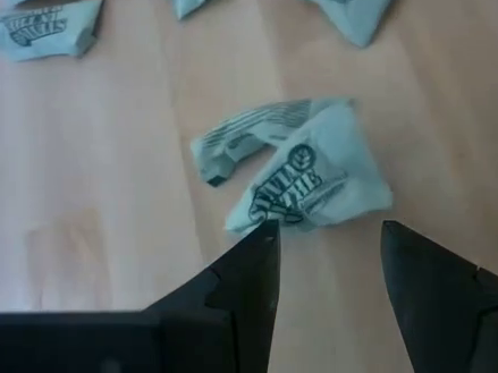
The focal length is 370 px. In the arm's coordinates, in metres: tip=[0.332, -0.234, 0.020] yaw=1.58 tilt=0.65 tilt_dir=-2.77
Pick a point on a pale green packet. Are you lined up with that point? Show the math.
Pale green packet: pixel (43, 32)
Going straight down, the gripper lands at: (337, 239)
Offset right in the picture ≈ -0.127 m
Offset up in the picture ≈ 0.092 m
Picture right, in the arm's axes = (cos(yaw), sin(yaw)) = (cos(1.58), sin(1.58)) = (-0.009, 1.000)
Picture up, in the arm's axes = (-sin(yaw), cos(yaw)) = (-1.000, -0.009)
Move = offset right * picture right + offset up * picture up = -0.127 * (-0.009, 1.000) + 0.092 * (-1.000, -0.009) = (-0.091, -0.128) m
Goal = tip + move = (0.332, -0.234) + (-0.091, -0.128) = (0.241, -0.362) m
Distance to move = sqrt((-0.091)^2 + (-0.128)^2) = 0.157 m
Lined up (within 0.02 m)? 0.157 >= 0.02, so no
